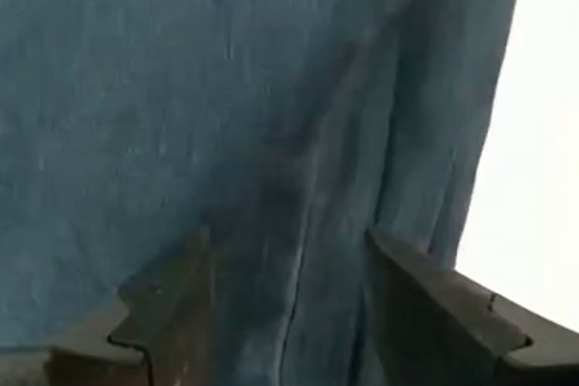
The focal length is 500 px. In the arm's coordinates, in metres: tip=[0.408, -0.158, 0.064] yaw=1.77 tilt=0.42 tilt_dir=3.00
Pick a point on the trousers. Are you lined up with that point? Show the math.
Trousers: pixel (284, 249)
Where the gripper would land: (265, 240)
Offset right in the picture ~ 0.005 m
Offset up in the picture ~ -0.003 m
Picture right, in the arm's axes = (cos(yaw), sin(yaw)) = (cos(1.77), sin(1.77)) = (-0.198, 0.980)
Picture up, in the arm's axes = (-sin(yaw), cos(yaw)) = (-0.980, -0.198)
Move = offset right * picture right + offset up * picture up = 0.005 * (-0.198, 0.980) + (-0.003) * (-0.980, -0.198) = (0.002, 0.005) m
Goal = tip + move = (0.408, -0.158) + (0.002, 0.005) = (0.410, -0.153) m
Distance to move = sqrt(0.002**2 + 0.005**2) = 0.005 m
Lined up (within 0.02 m)? 0.005 < 0.02, so yes
